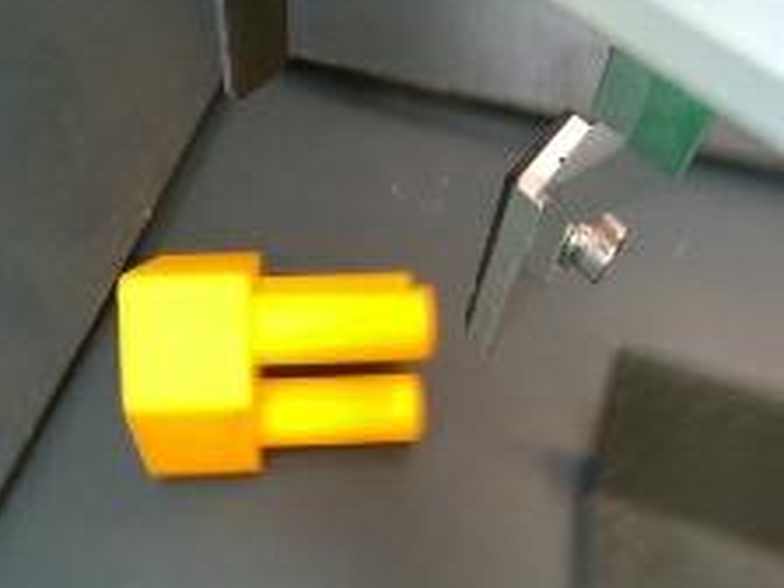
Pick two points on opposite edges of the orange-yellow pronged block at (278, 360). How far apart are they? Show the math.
True span ≈ 9.9 cm
Opposite edges: (124, 368), (428, 354)
Span in pixels = √((428 − 124)² + (368 − 354)²) = 304 px
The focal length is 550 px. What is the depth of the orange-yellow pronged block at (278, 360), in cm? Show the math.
Depth = focal length × true span ÷ span in pixels = 550 × 9.9 ÷ 304 = 17.9 cm
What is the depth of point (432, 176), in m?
0.279
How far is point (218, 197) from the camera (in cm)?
27.8
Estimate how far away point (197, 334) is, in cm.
17.2
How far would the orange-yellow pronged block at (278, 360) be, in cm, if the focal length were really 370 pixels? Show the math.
Depth = focal length × true span ÷ span in pixels = 370 × 9.9 ÷ 304 = 12.0 cm
